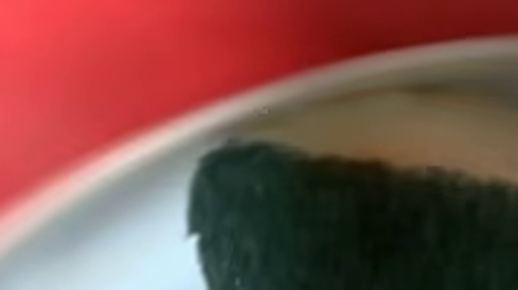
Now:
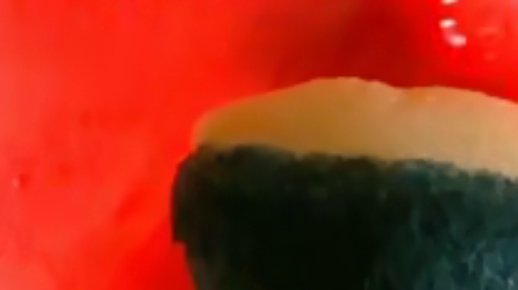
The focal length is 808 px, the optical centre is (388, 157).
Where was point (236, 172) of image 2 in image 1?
on the gripper
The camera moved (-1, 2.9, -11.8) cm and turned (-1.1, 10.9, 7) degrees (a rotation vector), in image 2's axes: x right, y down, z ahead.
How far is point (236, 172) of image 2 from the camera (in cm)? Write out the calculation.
In image 1: it moves with the camera, so can't triangulate
Depth by eye: about 8.2 cm
